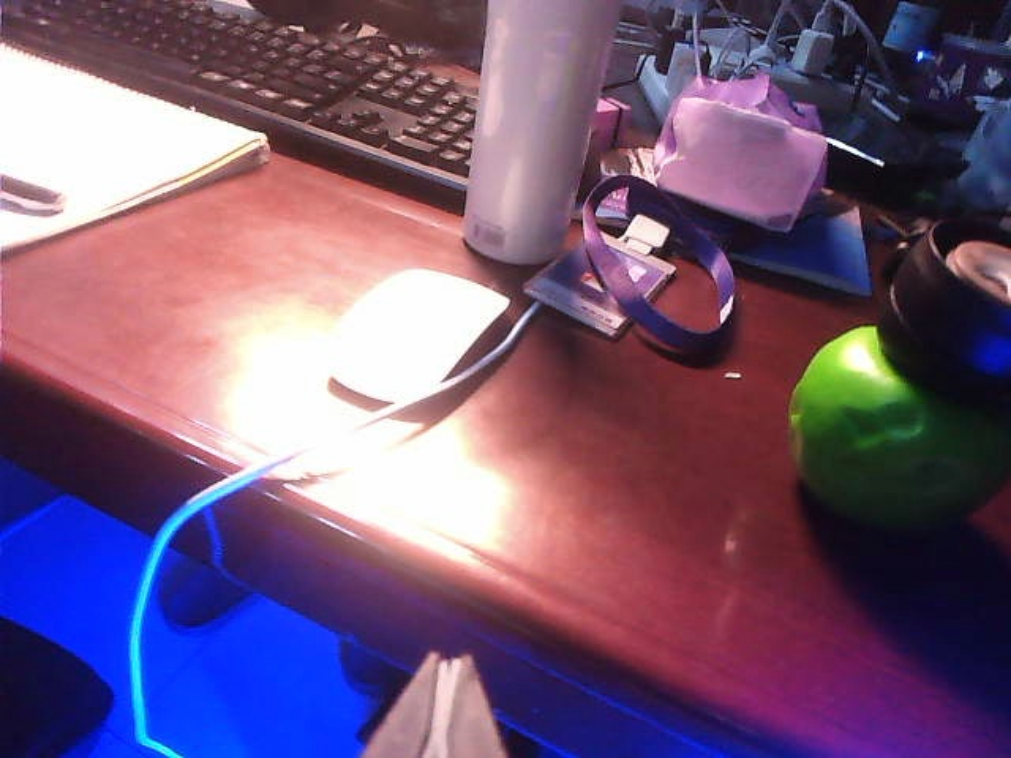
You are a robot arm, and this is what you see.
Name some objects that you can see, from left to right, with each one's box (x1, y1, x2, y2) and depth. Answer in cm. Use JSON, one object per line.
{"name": "black keyboard", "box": [0, 0, 477, 196], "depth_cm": 54.3}
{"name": "notebook", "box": [0, 43, 269, 251], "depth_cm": 44.8}
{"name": "pen", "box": [0, 174, 65, 215], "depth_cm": 38.3}
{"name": "white computer mouse", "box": [332, 268, 509, 403], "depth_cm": 33.5}
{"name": "white tumbler", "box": [464, 0, 621, 264], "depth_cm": 36.8}
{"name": "id card badge", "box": [524, 237, 676, 338], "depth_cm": 41.2}
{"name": "purple lanyard", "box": [583, 175, 735, 355], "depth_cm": 50.5}
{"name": "white power strip", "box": [638, 55, 874, 123], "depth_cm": 86.9}
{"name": "pink tissue pack", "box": [654, 74, 828, 232], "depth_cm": 46.7}
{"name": "blue booklet", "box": [728, 207, 872, 297], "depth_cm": 50.7}
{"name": "green round object", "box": [788, 327, 1011, 529], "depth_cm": 26.0}

